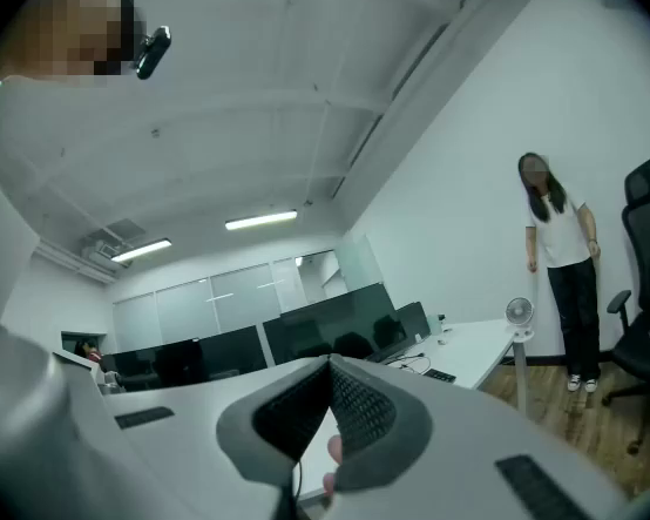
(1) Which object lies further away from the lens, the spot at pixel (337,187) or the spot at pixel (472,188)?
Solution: The spot at pixel (337,187).
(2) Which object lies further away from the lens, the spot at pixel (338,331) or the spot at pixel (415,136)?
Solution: The spot at pixel (415,136).
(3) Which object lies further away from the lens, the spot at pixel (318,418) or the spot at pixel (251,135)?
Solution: The spot at pixel (251,135).
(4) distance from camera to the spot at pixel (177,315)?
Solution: Approx. 8.4 ft.
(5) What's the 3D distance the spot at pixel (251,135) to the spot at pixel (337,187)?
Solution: Approx. 7.3 ft.
